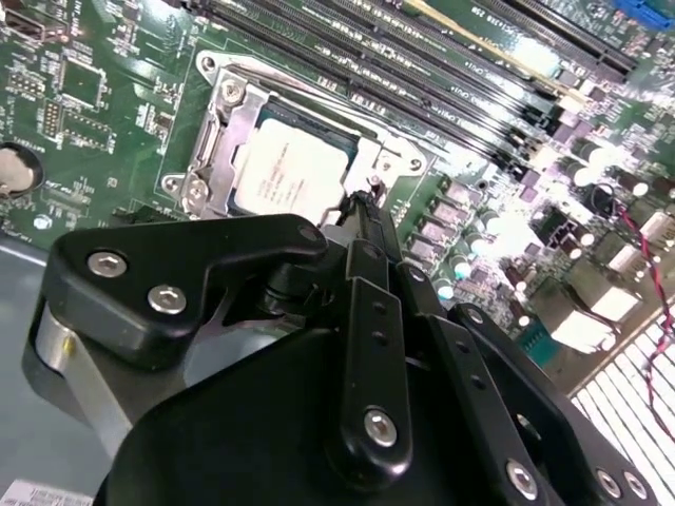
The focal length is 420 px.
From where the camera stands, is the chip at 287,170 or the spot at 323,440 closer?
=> spot at 323,440
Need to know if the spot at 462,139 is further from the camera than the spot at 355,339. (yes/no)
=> yes
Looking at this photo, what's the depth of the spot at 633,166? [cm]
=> 18.2
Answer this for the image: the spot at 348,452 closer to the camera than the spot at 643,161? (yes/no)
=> yes
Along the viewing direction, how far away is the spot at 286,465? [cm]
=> 6.1
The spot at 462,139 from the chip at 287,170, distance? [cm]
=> 7.5
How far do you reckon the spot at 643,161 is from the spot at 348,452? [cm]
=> 19.3
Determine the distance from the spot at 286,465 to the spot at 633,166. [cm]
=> 19.7
